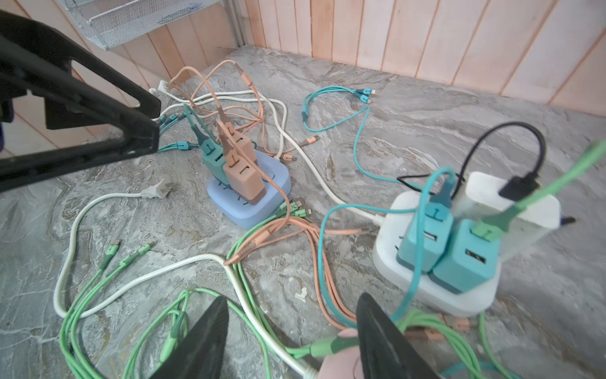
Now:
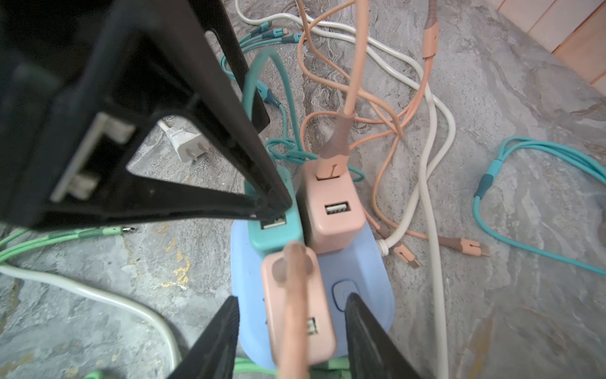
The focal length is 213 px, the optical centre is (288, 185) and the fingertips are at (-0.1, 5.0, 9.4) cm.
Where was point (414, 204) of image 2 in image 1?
[281, 139]
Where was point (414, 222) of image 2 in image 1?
[287, 146]
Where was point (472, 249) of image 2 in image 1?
[312, 139]
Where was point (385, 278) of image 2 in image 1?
[285, 168]
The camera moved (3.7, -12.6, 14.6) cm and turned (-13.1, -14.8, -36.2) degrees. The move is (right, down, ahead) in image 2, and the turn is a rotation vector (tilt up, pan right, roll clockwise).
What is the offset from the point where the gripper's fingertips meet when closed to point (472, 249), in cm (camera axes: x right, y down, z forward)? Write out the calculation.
In image 1: (312, 139)
Lens distortion: small
Corrected for the turn = (312, 139) rotated by (13.1, 14.8, 36.2) degrees = (415, 128)
Parallax in y = 128 - 249 = -121 px
Pixels from centre = 128 - 185 = -57 px
Depth = (focal length × move down - pixels from centre × move ahead) / parallax = (213 × (-12.6) - (-57) × 14.6) / (-121) = (-2683.8 - (-832.2)) / (-121) = -1851.6 / (-121) = 15.3 cm
Right of the camera ≈ 13.3 cm
Down from the camera ≈ 4.3 cm
Offset = (right, down, depth) - fingertips = (13.3, 4.3, 15.3) - (-0.1, 5.0, 9.4) = (13.4, -0.7, 5.9) cm
Would closing now pinch that exact spot? no
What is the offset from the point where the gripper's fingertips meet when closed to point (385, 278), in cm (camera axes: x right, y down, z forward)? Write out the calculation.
In image 1: (285, 168)
Lens distortion: small
Corrected for the turn = (285, 168) rotated by (13.1, 14.8, 36.2) degrees = (366, 138)
Parallax in y = 138 - 278 = -140 px
Pixels from centre = 138 - 185 = -47 px
Depth = (focal length × move down - pixels from centre × move ahead) / parallax = (213 × (-12.6) - (-47) × 14.6) / (-140) = (-2683.8 - (-686.2)) / (-140) = -1997.6 / (-140) = 14.3 cm
Right of the camera ≈ 6.5 cm
Down from the camera ≈ 5.8 cm
Offset = (right, down, depth) - fingertips = (6.5, 5.8, 14.3) - (-0.1, 5.0, 9.4) = (6.6, 0.8, 4.9) cm
Would closing now pinch that exact spot? no
